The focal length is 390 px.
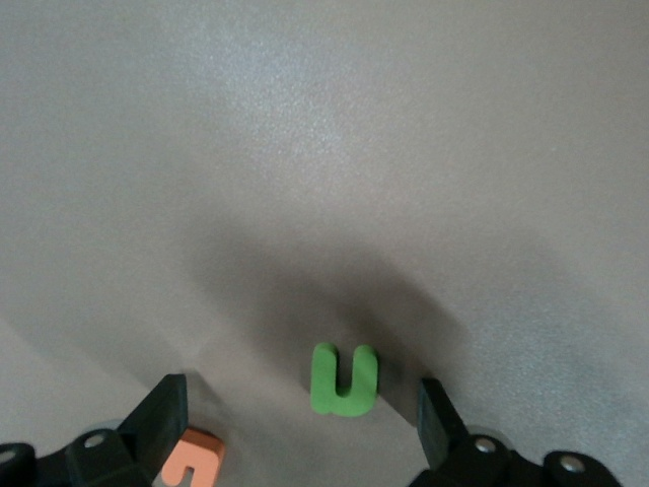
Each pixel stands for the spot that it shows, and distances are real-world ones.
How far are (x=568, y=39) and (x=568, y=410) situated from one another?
0.128m

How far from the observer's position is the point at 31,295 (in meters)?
0.153

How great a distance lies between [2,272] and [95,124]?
70mm

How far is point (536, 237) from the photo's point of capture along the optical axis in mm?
135

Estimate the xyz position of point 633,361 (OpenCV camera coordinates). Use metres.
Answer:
(0.108, 0.040, 0.137)

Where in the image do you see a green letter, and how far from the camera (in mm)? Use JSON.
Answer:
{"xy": [345, 405], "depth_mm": 140}

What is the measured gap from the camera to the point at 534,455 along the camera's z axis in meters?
0.144

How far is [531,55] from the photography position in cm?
12.9

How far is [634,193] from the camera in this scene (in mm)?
131

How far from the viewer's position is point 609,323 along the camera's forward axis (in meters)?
0.137

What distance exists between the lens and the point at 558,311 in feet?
0.451

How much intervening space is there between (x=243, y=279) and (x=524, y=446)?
0.121 meters

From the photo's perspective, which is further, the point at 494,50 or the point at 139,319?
the point at 139,319

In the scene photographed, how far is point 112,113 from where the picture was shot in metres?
0.142

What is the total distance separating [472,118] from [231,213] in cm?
9.0

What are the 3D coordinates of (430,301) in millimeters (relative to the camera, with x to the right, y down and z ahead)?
(37, 19, 141)
